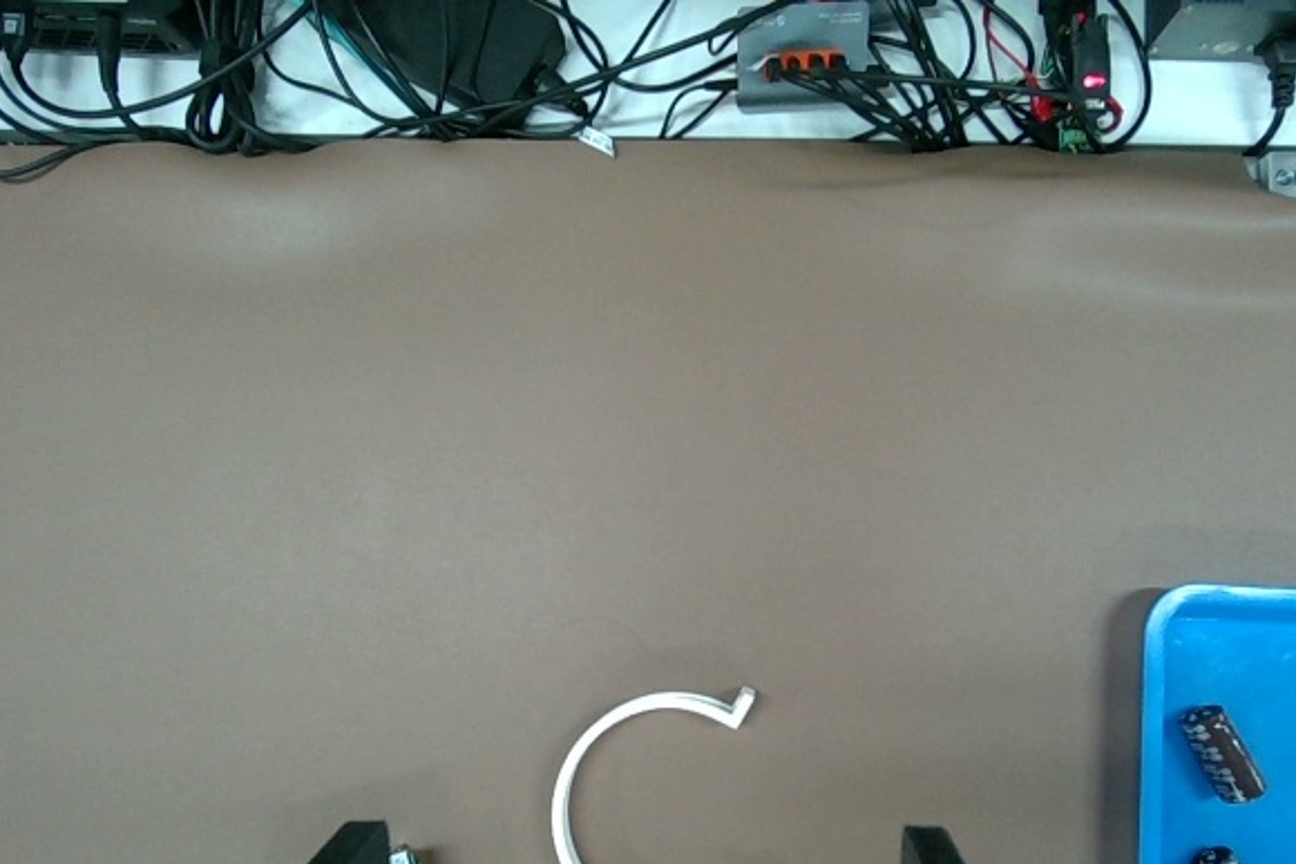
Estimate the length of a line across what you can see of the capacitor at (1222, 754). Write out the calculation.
Physical size: about 6.8 cm
Opposite edges: (1197, 708), (1248, 802)
Size in pixels = sqrt((1248 - 1197)^2 + (802 - 708)^2) = 107 px
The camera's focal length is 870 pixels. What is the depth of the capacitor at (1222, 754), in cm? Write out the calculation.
Depth = focal length * physical size / size in pixels = 870 * 6.8 / 107 = 55.3 cm
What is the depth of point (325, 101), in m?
0.648
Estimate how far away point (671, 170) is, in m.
0.639
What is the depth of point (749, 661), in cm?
61.1
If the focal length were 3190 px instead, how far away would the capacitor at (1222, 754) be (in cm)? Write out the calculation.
Depth = focal length * physical size / size in pixels = 3190 * 6.8 / 107 = 202.7 cm
